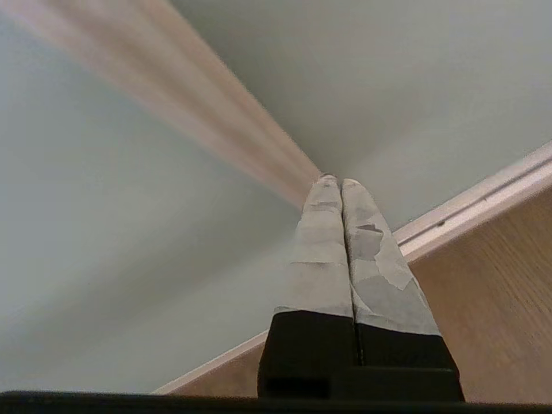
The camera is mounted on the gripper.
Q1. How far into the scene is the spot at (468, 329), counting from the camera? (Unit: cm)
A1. 65.2 cm

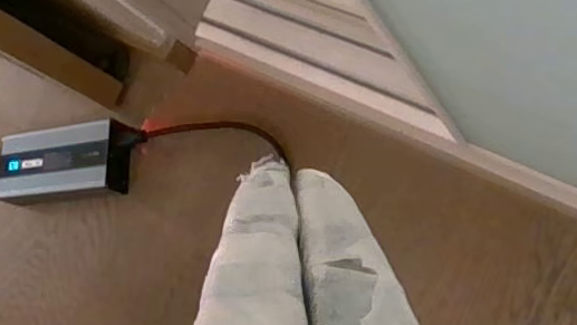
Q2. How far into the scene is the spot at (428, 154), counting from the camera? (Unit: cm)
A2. 87.9 cm

